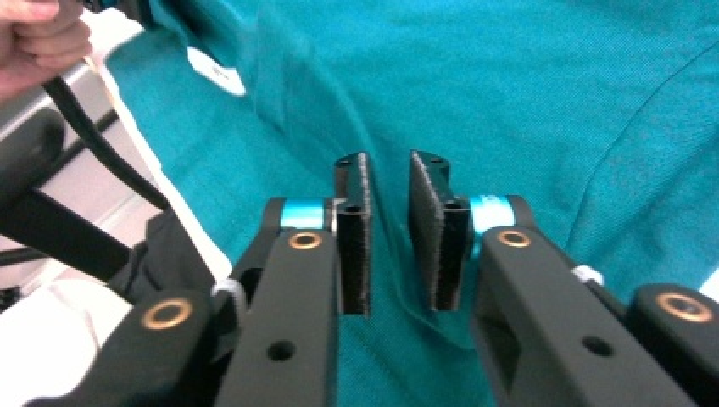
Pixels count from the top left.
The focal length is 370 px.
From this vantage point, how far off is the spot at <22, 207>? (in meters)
0.322 m
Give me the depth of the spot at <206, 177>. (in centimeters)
20.3 cm
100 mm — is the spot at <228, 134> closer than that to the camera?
no
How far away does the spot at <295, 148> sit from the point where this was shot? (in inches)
7.6 in
